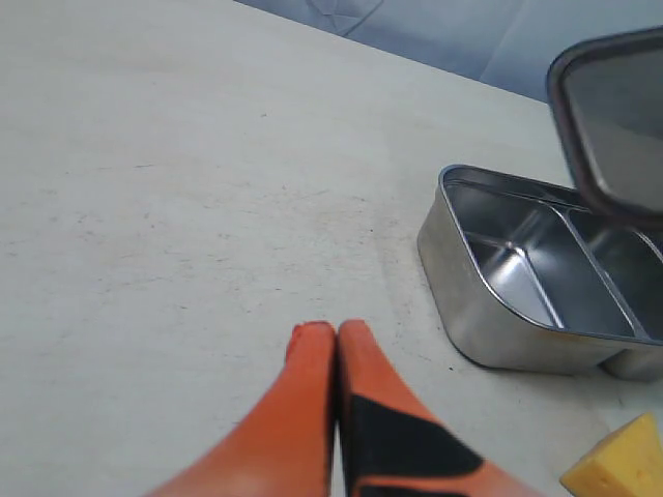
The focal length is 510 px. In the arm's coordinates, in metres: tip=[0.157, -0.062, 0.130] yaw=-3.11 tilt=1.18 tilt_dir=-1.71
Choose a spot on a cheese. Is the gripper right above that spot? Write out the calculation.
Cheese: at (618, 464)
Spot straight below the gripper: below the image
Error right in the image ≈ 0.207 m
Error up in the image ≈ 0.041 m
Image right, in the arm's axes = (cos(yaw), sin(yaw)) = (cos(-3.11), sin(-3.11)) = (-1.000, -0.032)
Image up, in the arm's axes = (-sin(yaw), cos(yaw)) = (0.032, -1.000)
Move = error right * image right + error up * image up = 0.207 * (-1.000, -0.032) + 0.041 * (0.032, -1.000) = (-0.206, -0.048) m
New position = tip + move = (0.157, -0.062) + (-0.206, -0.048) = (-0.049, -0.110) m
Distance to move = sqrt((-0.206)^2 + (-0.048)^2) = 0.212 m
Lined up (within 0.02 m)? 0.212 >= 0.02, so no
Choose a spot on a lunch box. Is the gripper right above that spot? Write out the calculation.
Lunch box: at (487, 321)
Spot straight below the gripper: below the image
Error right in the image ≈ 0.135 m
Error up in the image ≈ 0.107 m
Image right, in the arm's axes = (cos(yaw), sin(yaw)) = (cos(-3.11), sin(-3.11)) = (-1.000, -0.032)
Image up, in the arm's axes = (-sin(yaw), cos(yaw)) = (0.032, -1.000)
Move = error right * image right + error up * image up = 0.135 * (-1.000, -0.032) + 0.107 * (0.032, -1.000) = (-0.132, -0.111) m
New position = tip + move = (0.157, -0.062) + (-0.132, -0.111) = (0.025, -0.173) m
Distance to move = sqrt((-0.132)^2 + (-0.111)^2) = 0.172 m
Lined up (within 0.02 m)? 0.172 >= 0.02, so no
